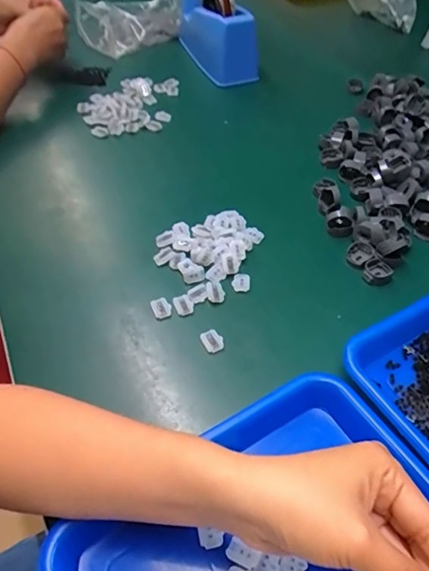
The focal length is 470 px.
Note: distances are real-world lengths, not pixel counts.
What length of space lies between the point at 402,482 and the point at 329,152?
1.460 feet

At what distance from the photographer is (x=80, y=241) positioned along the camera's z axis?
52.0 centimetres

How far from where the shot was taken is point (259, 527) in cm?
23.9

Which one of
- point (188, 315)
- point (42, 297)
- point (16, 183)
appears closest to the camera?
point (188, 315)

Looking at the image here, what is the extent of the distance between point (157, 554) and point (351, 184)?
0.436m

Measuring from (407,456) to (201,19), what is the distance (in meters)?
0.673

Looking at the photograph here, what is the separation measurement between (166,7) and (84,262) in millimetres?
618

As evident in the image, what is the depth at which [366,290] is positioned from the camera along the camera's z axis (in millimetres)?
473

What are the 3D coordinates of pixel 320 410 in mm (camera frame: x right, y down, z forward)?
(85, 101, 376)

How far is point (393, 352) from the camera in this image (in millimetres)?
410

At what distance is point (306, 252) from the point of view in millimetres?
505

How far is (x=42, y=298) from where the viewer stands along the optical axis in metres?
0.493

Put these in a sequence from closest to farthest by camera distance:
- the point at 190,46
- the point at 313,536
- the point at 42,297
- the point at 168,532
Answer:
the point at 313,536 < the point at 168,532 < the point at 42,297 < the point at 190,46

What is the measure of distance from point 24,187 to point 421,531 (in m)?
0.530

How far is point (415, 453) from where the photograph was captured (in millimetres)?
353

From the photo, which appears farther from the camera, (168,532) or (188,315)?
(188,315)

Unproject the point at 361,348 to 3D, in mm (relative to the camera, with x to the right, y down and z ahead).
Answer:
(123, 53, 393)

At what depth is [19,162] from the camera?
613 mm

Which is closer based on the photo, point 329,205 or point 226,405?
point 226,405

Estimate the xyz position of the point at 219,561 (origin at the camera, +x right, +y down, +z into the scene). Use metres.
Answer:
(0.003, 0.180, 0.306)

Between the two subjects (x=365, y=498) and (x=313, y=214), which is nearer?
(x=365, y=498)

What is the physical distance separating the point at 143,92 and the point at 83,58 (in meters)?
0.138

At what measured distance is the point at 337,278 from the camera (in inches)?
19.02
